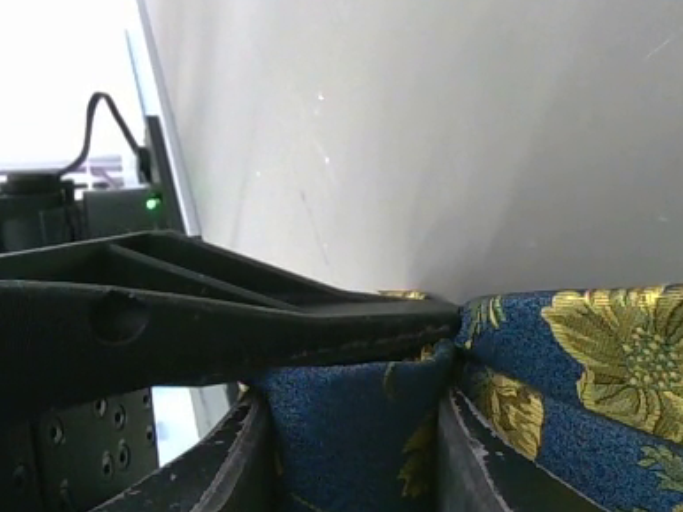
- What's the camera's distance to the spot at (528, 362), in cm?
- I'd estimate 12.4 cm.
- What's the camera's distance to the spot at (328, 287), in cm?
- I'd estimate 16.4 cm.
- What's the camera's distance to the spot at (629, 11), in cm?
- I'd estimate 10.6 cm.
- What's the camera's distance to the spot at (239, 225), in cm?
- I'd estimate 36.9 cm.
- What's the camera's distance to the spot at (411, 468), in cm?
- I'd estimate 12.4 cm.
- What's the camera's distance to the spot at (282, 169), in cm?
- I'd estimate 28.7 cm.
